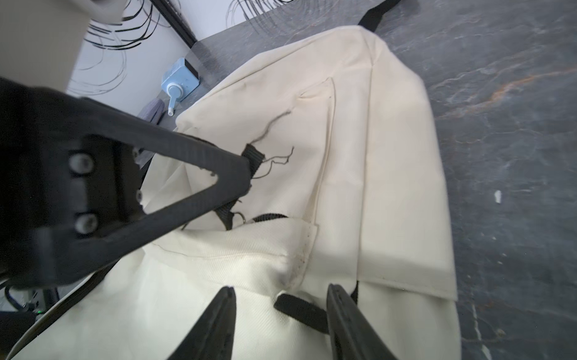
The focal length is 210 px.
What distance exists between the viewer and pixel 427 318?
10.4cm

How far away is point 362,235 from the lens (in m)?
0.131

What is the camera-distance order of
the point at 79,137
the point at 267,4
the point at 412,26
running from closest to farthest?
the point at 79,137
the point at 412,26
the point at 267,4

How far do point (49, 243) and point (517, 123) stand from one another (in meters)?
0.276

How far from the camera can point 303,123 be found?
193mm

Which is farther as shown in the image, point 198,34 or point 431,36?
point 198,34

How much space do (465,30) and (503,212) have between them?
7.29 inches

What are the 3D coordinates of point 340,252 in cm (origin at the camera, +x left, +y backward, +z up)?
(-3.1, -12.6, -4.1)

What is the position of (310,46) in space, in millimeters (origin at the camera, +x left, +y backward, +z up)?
(-21, -205, 124)

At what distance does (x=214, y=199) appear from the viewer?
9.3 cm

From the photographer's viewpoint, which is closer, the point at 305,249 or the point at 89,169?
the point at 89,169

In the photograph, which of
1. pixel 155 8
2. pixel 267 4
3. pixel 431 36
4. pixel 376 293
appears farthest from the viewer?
pixel 155 8

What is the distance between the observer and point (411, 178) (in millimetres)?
134

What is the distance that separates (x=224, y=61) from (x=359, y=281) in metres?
0.535

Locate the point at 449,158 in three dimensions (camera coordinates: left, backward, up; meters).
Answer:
(-0.129, -0.172, 0.016)

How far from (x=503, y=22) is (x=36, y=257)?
1.179 feet

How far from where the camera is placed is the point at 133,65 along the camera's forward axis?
2.057ft

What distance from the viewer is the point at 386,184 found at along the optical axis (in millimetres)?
139

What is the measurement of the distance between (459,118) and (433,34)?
0.116m

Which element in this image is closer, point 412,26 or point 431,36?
point 431,36

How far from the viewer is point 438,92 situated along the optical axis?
202mm

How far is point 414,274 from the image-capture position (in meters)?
0.112

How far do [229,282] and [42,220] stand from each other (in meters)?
0.091
